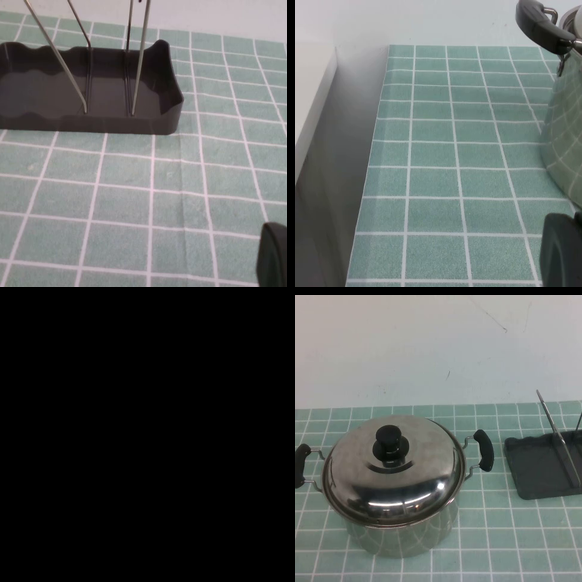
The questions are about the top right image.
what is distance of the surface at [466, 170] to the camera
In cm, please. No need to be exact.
35 cm
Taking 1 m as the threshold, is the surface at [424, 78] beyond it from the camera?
nope
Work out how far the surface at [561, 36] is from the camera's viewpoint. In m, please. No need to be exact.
0.23 m
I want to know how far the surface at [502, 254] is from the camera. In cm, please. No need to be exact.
28 cm
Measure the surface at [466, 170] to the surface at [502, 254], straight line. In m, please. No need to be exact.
0.09 m
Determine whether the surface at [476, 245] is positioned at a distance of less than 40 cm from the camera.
yep
